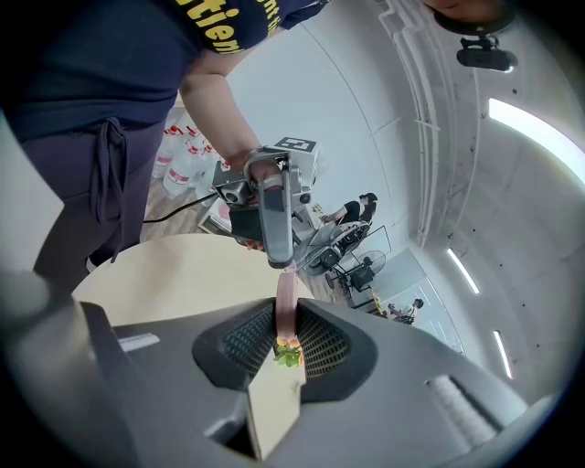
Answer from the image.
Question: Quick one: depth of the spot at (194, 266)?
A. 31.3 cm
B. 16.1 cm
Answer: A

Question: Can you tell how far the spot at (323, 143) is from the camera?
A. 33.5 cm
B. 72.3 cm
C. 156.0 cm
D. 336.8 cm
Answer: C

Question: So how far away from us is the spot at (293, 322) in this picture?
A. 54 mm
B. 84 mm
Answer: B

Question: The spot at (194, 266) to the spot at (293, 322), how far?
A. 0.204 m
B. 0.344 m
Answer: B

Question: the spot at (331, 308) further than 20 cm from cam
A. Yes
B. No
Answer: B

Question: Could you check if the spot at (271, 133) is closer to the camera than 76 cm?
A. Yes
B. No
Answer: B

